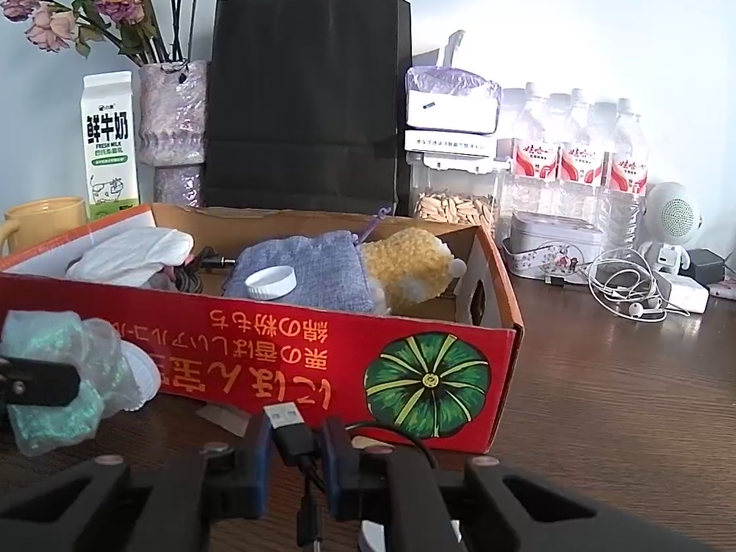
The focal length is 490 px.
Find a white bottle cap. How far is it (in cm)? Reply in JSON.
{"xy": [270, 283], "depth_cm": 29.4}
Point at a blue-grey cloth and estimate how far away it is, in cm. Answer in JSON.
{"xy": [329, 265], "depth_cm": 30.5}
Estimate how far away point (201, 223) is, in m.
0.47
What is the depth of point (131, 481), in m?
0.08
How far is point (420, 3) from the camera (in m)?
0.55
